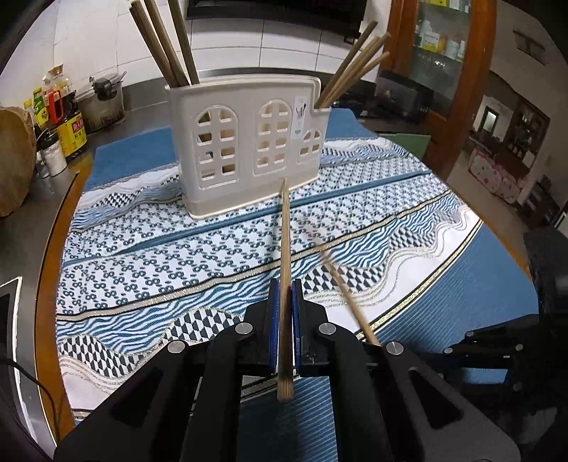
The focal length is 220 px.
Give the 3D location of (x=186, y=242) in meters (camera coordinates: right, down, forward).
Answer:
(-0.103, 0.014, 0.210)

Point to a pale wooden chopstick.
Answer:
(284, 248)

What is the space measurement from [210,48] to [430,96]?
1107 millimetres

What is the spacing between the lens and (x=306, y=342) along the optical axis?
74 millimetres

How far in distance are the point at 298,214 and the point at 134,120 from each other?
2.304 feet

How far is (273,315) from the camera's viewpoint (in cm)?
9.0

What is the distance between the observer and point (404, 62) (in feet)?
3.08

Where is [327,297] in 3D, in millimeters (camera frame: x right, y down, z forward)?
(38, 62, 190)

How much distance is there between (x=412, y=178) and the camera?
376mm

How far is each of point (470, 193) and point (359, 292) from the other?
3287mm

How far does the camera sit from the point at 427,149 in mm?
1036

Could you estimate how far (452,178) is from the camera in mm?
2388

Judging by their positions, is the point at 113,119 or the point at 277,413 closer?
the point at 277,413

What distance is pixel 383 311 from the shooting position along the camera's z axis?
0.18 metres

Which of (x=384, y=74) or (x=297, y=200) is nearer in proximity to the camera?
(x=297, y=200)

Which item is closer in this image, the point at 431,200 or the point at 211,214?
the point at 211,214

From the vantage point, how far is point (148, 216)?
222 millimetres

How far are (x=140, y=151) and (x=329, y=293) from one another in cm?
40.9
